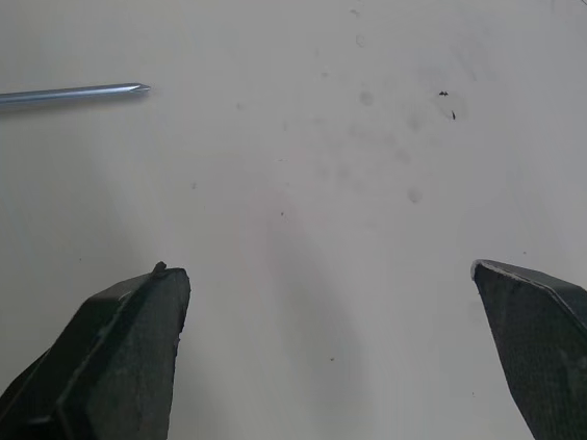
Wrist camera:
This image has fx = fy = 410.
please estimate depth for the spot at pixel <556, 310> -> 6.7 centimeters
Need the farther of the spot at pixel <142, 87> and the spot at pixel <155, 318> from the camera. -> The spot at pixel <142, 87>
Find the distance between the spot at pixel <306, 181> and the camera. -> 16.0 centimeters
Find the distance between the spot at pixel <119, 205> and the camera. -> 13.5 centimeters
how far is the spot at pixel <155, 318> from the spot at pixel <556, 310> in real life -> 7.1 centimeters
Please report the distance between the lens and the spot at pixel <214, 191>. -> 14.7 centimeters
How far off is the spot at pixel <343, 217> from whoever took this picture? -> 16.0 centimeters
